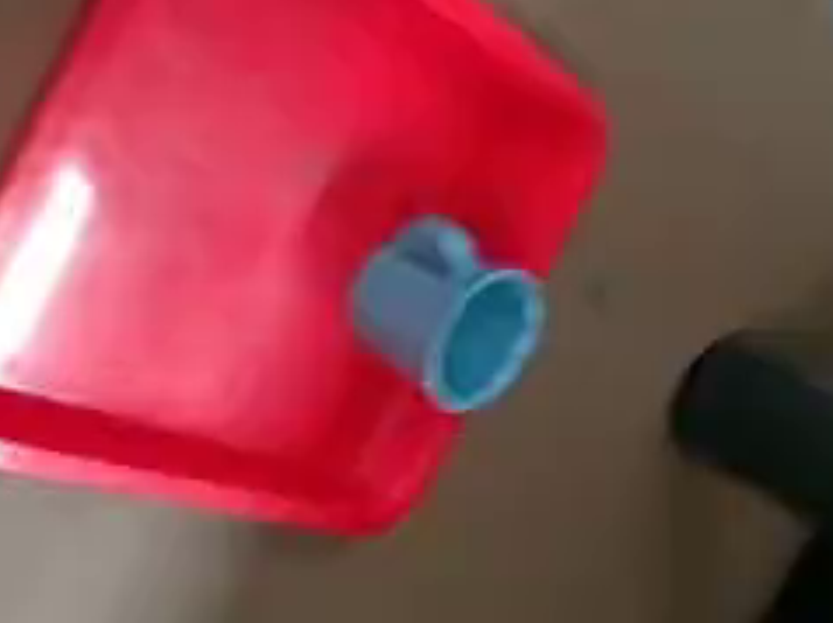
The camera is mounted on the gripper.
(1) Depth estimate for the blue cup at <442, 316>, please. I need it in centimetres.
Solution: 63.5
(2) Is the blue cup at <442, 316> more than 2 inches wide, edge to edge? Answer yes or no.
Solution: yes
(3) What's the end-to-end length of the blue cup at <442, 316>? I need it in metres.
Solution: 0.093
